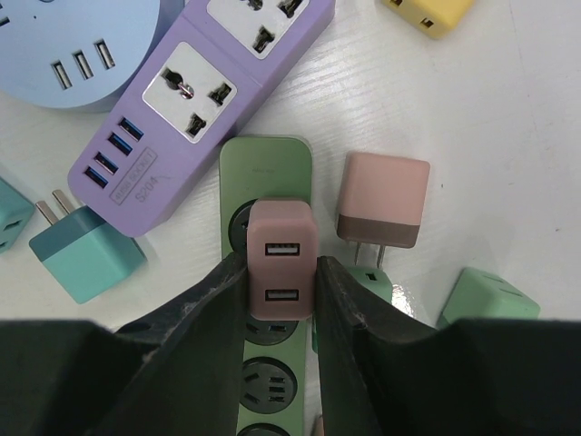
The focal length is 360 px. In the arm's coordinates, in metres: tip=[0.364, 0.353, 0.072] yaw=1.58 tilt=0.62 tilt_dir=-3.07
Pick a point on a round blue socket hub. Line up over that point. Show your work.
Round blue socket hub: at (71, 54)
Going straight down, the gripper lands at: (288, 222)
Error right in the picture: about -0.101 m
Error up in the picture: about 0.087 m
Picture right, in the arm's axes = (cos(yaw), sin(yaw)) = (cos(1.58), sin(1.58)) = (-0.009, 1.000)
Picture up, in the arm's axes = (-sin(yaw), cos(yaw)) = (-1.000, -0.009)
Move = error right * picture right + error up * picture up = -0.101 * (-0.009, 1.000) + 0.087 * (-1.000, -0.009) = (-0.086, -0.102) m
Target = tip + move = (0.364, 0.353) + (-0.086, -0.102) = (0.278, 0.251) m
Distance to move = sqrt((-0.086)^2 + (-0.102)^2) = 0.133 m
Already lined up (within 0.02 m)? 0.133 >= 0.02, so no
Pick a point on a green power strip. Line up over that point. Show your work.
Green power strip: at (260, 167)
Going straight down, the gripper lands at: (288, 222)
Error right in the picture: about -0.012 m
Error up in the picture: about 0.035 m
Picture right, in the arm's axes = (cos(yaw), sin(yaw)) = (cos(1.58), sin(1.58)) = (-0.009, 1.000)
Picture up, in the arm's axes = (-sin(yaw), cos(yaw)) = (-1.000, -0.009)
Move = error right * picture right + error up * picture up = -0.012 * (-0.009, 1.000) + 0.035 * (-1.000, -0.009) = (-0.035, -0.012) m
Target = tip + move = (0.364, 0.353) + (-0.035, -0.012) = (0.329, 0.341) m
Distance to move = sqrt((-0.035)^2 + (-0.012)^2) = 0.037 m
Already lined up (within 0.02 m)? 0.037 >= 0.02, so no
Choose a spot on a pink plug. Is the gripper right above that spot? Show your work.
Pink plug: at (283, 233)
Going straight down, the gripper lands at: (288, 222)
Error right in the picture: about 0.002 m
Error up in the picture: about 0.017 m, ignoring height (the point only appears below the landing spot because of the viewpoint)
Picture right, in the arm's axes = (cos(yaw), sin(yaw)) = (cos(1.58), sin(1.58)) = (-0.009, 1.000)
Picture up, in the arm's axes = (-sin(yaw), cos(yaw)) = (-1.000, -0.009)
Move = error right * picture right + error up * picture up = 0.002 * (-0.009, 1.000) + 0.017 * (-1.000, -0.009) = (-0.017, 0.002) m
Target = tip + move = (0.364, 0.353) + (-0.017, 0.002) = (0.347, 0.355) m
Distance to move = sqrt((-0.017)^2 + 0.002^2) = 0.017 m
Lined up (within 0.02 m)? 0.017 < 0.02, so yes
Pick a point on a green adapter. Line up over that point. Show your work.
Green adapter: at (82, 250)
Going straight down, the gripper lands at: (288, 222)
Error right in the picture: about -0.110 m
Error up in the picture: about -0.011 m
Picture right, in the arm's axes = (cos(yaw), sin(yaw)) = (cos(1.58), sin(1.58)) = (-0.009, 1.000)
Picture up, in the arm's axes = (-sin(yaw), cos(yaw)) = (-1.000, -0.009)
Move = error right * picture right + error up * picture up = -0.110 * (-0.009, 1.000) + (-0.011) * (-1.000, -0.009) = (0.012, -0.110) m
Target = tip + move = (0.364, 0.353) + (0.012, -0.110) = (0.376, 0.243) m
Distance to move = sqrt(0.012^2 + (-0.110)^2) = 0.111 m
Already lined up (within 0.02 m)? 0.111 >= 0.02, so no
